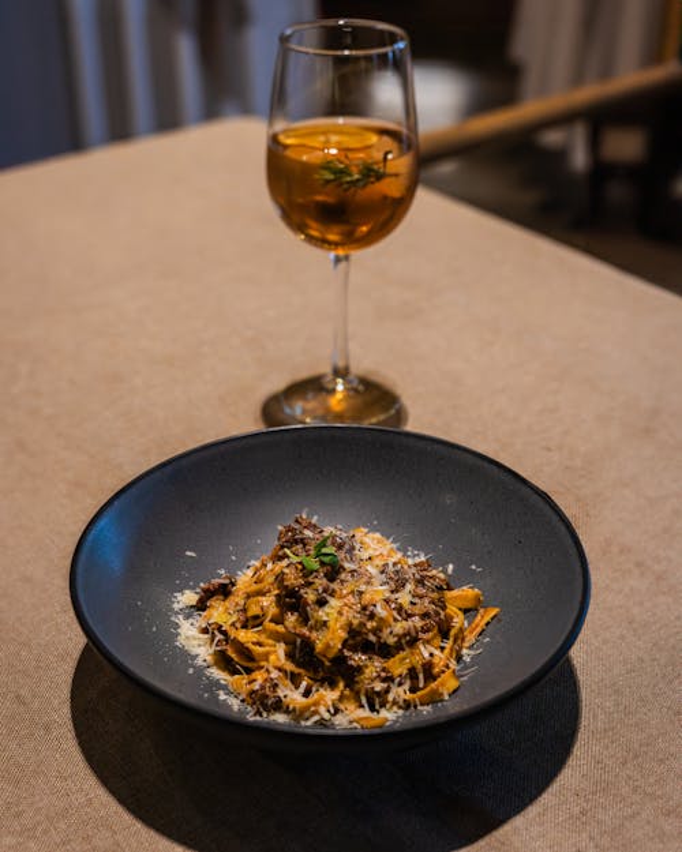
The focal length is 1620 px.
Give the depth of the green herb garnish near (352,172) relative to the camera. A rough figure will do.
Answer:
The green herb garnish near (352,172) sits about 35 inches away.
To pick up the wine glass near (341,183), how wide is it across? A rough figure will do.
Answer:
About 3 inches, judging by the image.
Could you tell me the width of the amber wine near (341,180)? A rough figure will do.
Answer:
Close to 3 inches.
